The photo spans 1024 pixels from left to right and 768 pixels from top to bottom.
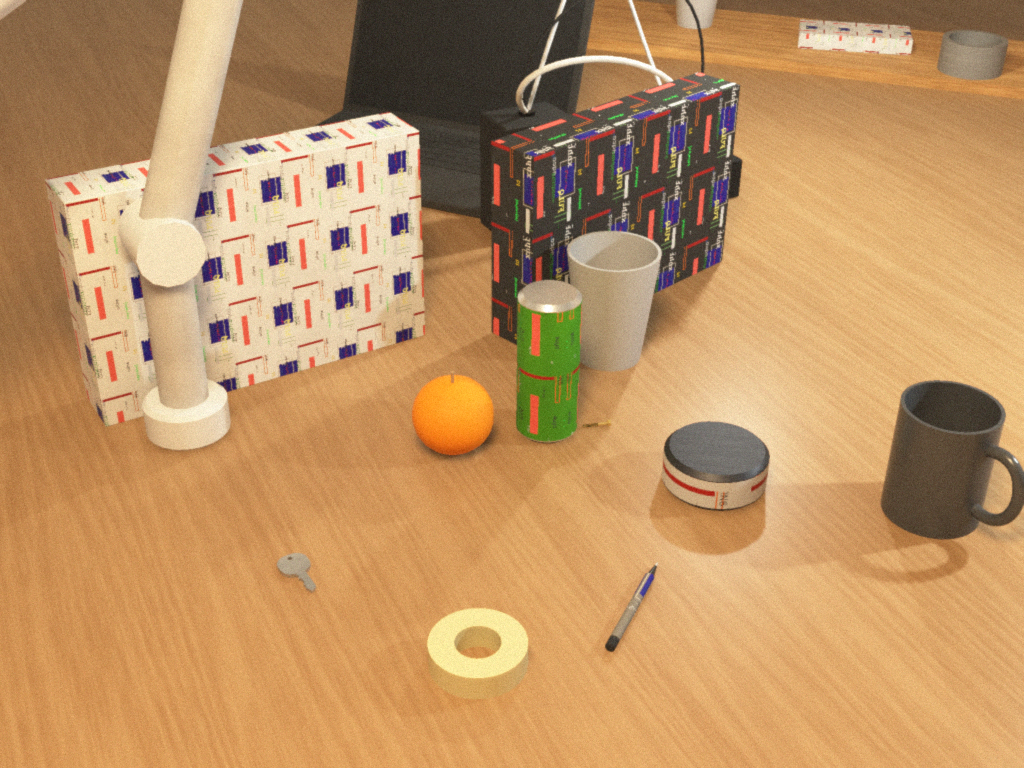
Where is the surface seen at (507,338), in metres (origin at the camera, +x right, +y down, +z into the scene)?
(-0.004, -0.044, 1.248)

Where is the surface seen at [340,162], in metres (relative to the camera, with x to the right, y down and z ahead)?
(-0.150, -0.194, 1.119)

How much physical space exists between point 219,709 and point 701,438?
43.8 cm

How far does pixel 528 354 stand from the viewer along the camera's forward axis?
3.459ft

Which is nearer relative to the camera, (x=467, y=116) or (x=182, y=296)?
(x=182, y=296)

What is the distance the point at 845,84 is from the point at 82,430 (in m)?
1.293

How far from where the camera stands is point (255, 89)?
188.4cm

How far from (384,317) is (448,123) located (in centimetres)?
57.6

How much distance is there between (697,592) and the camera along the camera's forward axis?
0.934m

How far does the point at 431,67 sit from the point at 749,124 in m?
0.446

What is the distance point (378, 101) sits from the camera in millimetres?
1756

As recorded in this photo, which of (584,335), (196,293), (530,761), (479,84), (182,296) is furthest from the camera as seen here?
(479,84)

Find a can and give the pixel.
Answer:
(548,360)

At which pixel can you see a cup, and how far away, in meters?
(613, 295), 1.148 meters

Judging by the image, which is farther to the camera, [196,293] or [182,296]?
[196,293]

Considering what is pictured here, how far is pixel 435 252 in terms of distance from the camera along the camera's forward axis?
141.8 centimetres

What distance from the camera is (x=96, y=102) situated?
182.9cm

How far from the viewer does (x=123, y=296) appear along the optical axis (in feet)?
3.498

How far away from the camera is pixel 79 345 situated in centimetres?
111.6
